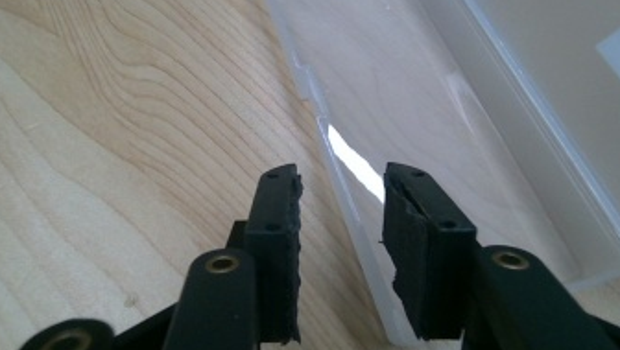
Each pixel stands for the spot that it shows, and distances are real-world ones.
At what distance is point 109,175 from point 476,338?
12.8cm

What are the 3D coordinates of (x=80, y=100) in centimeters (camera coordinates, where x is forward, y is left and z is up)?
(15.7, 9.1, 3.0)

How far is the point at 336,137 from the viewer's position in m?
0.152

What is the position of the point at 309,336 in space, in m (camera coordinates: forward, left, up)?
(0.123, 0.000, -0.049)

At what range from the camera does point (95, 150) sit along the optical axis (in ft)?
0.486

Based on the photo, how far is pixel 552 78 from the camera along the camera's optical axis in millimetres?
166

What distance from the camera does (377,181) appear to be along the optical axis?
14.5cm

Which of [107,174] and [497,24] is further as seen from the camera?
[497,24]

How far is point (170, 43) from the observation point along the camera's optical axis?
0.171m

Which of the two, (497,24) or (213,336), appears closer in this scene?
(213,336)

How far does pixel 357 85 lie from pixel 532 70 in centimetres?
7.5

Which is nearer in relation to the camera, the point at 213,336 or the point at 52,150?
the point at 213,336

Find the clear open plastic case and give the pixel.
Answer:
(432, 104)

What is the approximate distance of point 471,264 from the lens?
72 millimetres

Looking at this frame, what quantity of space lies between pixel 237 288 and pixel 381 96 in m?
0.116

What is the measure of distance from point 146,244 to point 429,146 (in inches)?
4.19

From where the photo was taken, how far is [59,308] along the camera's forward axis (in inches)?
4.91

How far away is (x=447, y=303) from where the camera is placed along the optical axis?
0.251 feet
